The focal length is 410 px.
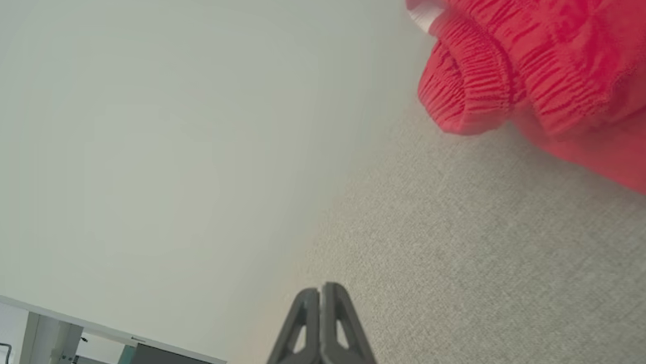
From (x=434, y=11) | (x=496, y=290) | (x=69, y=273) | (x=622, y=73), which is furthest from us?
(x=69, y=273)

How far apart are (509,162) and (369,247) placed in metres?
0.121

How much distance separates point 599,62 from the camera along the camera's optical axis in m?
0.146

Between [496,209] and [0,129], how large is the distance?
0.848 meters

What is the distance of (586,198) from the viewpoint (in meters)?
0.169

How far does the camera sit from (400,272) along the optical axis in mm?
255

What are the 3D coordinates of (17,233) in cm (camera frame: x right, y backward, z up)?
(-62.1, -81.4, -10.1)

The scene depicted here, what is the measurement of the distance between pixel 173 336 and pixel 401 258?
87.2cm

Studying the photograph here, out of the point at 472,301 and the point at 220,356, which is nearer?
the point at 472,301

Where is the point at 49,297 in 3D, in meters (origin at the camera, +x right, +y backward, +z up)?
(-0.617, -0.879, -0.257)

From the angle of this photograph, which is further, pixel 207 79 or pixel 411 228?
pixel 207 79

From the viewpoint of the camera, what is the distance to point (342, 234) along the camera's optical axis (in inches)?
14.25

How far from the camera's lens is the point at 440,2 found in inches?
9.09

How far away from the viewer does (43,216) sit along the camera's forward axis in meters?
0.807

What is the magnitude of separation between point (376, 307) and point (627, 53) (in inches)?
7.18

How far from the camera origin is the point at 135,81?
0.745 metres

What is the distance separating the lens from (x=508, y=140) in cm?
22.6
